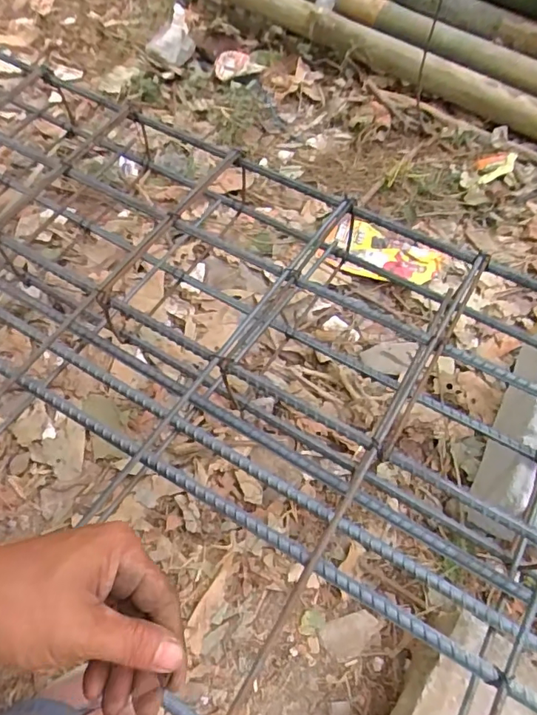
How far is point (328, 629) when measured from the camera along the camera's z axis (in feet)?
1.657

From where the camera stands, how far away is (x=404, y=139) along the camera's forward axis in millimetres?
898

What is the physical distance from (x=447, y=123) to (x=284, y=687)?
0.906 m

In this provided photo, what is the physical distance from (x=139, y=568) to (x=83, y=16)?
1141 mm

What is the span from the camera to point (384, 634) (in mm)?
500

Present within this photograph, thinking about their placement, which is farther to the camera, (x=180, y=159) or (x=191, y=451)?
(x=180, y=159)

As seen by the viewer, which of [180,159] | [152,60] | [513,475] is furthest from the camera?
[152,60]

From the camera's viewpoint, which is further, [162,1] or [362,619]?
[162,1]

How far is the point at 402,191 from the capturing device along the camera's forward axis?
0.843m

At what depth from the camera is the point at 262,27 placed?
42.33 inches

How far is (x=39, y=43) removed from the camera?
1003 millimetres

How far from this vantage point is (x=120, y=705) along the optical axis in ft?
0.922

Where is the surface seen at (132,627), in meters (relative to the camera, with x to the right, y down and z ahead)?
(-0.074, 0.148, 0.276)

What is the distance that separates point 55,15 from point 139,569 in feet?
3.782

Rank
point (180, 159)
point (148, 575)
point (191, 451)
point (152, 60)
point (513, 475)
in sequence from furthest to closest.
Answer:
point (152, 60)
point (180, 159)
point (191, 451)
point (513, 475)
point (148, 575)

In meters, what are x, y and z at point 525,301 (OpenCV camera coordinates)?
(0.378, -0.082, 0.743)

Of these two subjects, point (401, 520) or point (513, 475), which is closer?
point (401, 520)

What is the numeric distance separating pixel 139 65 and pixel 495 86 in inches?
25.71

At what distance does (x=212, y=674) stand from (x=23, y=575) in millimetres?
305

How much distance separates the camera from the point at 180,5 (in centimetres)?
110.0

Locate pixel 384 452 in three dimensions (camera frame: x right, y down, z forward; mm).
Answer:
(94, 77, 409)

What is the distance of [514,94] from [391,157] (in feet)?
0.750

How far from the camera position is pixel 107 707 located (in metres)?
0.281
